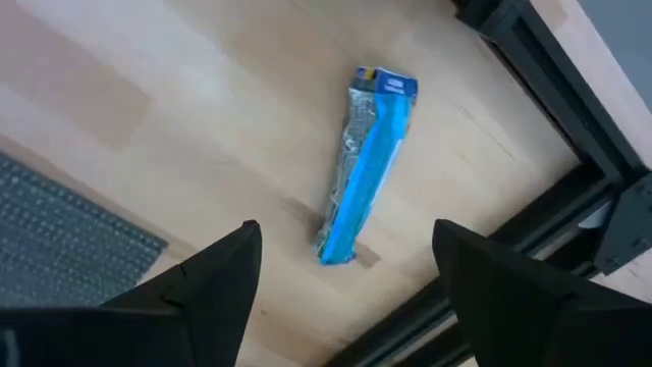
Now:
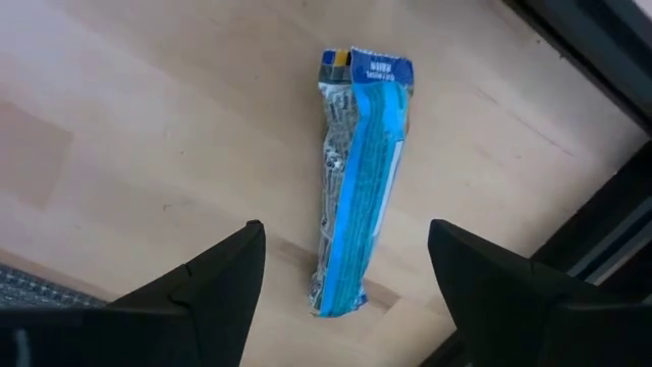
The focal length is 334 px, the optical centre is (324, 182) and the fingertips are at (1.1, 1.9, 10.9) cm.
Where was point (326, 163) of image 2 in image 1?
[344, 147]
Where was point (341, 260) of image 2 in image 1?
[345, 221]
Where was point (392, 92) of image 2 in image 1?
[401, 103]
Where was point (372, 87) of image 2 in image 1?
[388, 97]
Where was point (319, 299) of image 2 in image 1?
[322, 249]
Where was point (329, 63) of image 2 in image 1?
[360, 76]
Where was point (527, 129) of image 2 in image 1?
[493, 142]
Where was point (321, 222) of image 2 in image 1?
[331, 191]
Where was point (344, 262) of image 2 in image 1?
[346, 223]
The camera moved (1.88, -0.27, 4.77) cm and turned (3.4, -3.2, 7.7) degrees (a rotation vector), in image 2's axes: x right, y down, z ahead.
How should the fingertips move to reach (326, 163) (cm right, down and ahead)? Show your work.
In image 1: (344, 147)
Lens distortion: small
Without the rotation = (344, 147) rotated by (-3.4, 3.2, -7.7) degrees = (359, 163)
Disparity in x = 359 - 326 = 33 px
Pixels from centre = 359 - 324 = 35 px
Depth = (focal length * move right - pixels from centre * move ahead) / disparity = (334 * 1.88 - 35 * 4.77) / 33 = (627.92 - 166.95) / 33 = 460.97 / 33 = 14.0 cm
Right of the camera = (x - centre x) * depth / focal length = (326 - 324) * 14.0 / 334 = 0.1 cm
Down from the camera = (y - centre y) * depth / focal length = (163 - 182) * 14.0 / 334 = -0.8 cm
Offset = (right, down, depth) - fingertips = (0.1, -0.8, 14.0) - (1.1, 1.9, 10.9) = (-1.0, -2.7, 3.1) cm
Between the fingers? no
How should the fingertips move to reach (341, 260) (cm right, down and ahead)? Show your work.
In image 1: (345, 221)
Lens distortion: small
Without the rotation = (345, 221) rotated by (-3.4, 3.2, -7.7) degrees = (370, 237)
Disparity in x = 370 - 341 = 29 px
Pixels from centre = 370 - 324 = 46 px
Depth = (focal length * move right - pixels from centre * move ahead) / disparity = (334 * 1.88 - 46 * 4.77) / 29 = (627.92 - 219.42) / 29 = 408.5 / 29 = 14.1 cm
Right of the camera = (x - centre x) * depth / focal length = (341 - 324) * 14.1 / 334 = 0.7 cm
Down from the camera = (y - centre y) * depth / focal length = (260 - 182) * 14.1 / 334 = 3.3 cm
Offset = (right, down, depth) - fingertips = (0.7, 3.3, 14.1) - (1.1, 1.9, 10.9) = (-0.4, 1.4, 3.2) cm
Between the fingers? no
